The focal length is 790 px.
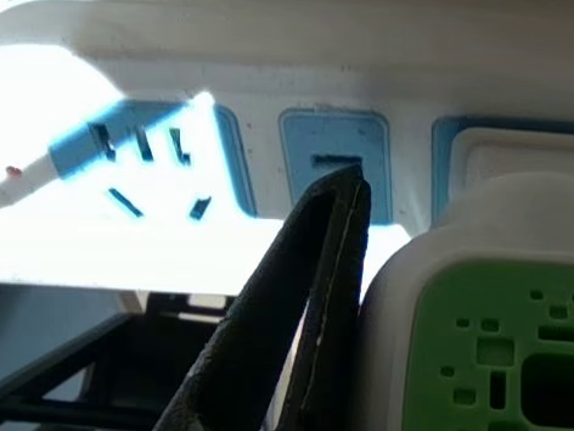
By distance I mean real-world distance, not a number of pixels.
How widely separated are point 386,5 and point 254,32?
0.023 m

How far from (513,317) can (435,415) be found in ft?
0.046

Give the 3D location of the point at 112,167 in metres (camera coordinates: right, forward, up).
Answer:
(-0.031, 0.155, 0.009)

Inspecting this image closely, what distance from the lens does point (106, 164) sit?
155 mm

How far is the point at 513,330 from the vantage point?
8.0 cm

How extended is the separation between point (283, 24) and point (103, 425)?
1.587 feet

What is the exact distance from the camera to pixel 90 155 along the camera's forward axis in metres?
0.154

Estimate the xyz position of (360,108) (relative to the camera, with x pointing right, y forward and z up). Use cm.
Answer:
(1.3, 13.3, 1.8)

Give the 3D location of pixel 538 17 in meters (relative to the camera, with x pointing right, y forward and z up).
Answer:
(0.042, 0.127, 0.034)

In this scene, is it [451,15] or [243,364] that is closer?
[243,364]

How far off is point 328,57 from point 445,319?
0.062 meters

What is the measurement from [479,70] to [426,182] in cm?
2.3

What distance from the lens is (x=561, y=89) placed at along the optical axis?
0.123 metres

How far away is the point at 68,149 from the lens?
0.154 metres

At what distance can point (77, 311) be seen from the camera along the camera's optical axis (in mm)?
1158

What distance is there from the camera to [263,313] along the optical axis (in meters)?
0.089

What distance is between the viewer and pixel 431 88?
0.128 m

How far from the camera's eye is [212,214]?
15.9cm
